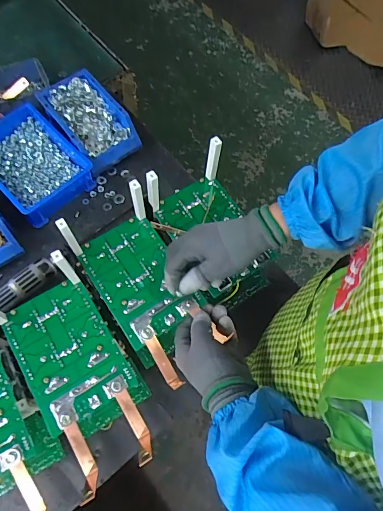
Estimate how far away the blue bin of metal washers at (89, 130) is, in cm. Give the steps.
Endpoints: (59, 81), (121, 160)
Real span ≈ 19.2 cm
Span in pixels = √((121 − 59)² + (160 − 81)²) = 100 px
Focal length ≈ 370 px
Distance from the camera = focal length × real span ÷ span in pixels = 370 × 19.2 ÷ 100 = 71.0 cm
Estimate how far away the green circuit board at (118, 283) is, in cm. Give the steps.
Endpoints: (132, 180), (175, 389)
Real span ≈ 26.7 cm
Span in pixels = √((175 − 132)² + (389 − 180)²) = 213 px
Distance from the camera = focal length × real span ÷ span in pixels = 370 × 26.7 ÷ 213 = 46.4 cm
